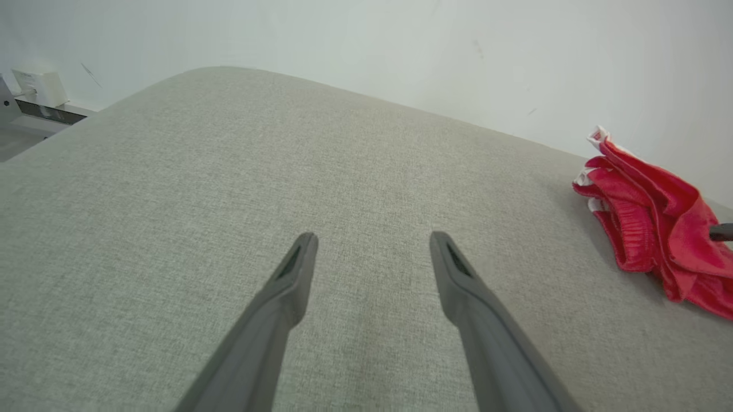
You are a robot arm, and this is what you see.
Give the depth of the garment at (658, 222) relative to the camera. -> 0.19 meters
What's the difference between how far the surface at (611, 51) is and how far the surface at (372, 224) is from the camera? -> 0.29 meters
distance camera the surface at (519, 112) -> 0.57 meters
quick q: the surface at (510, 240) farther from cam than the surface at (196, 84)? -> no
